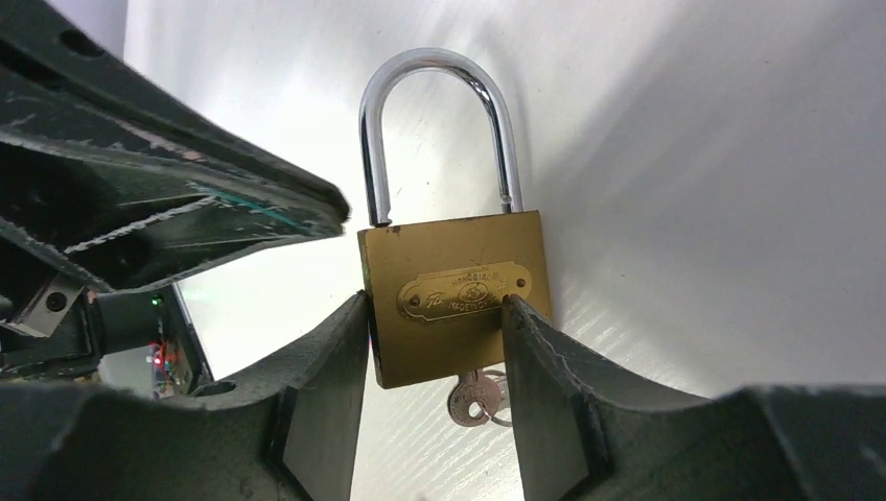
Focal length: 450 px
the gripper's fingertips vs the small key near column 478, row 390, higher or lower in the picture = higher
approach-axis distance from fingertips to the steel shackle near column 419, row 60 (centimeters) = 8
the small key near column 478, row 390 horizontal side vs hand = right
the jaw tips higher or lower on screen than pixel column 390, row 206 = lower
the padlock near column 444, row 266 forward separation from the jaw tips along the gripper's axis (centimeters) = 1
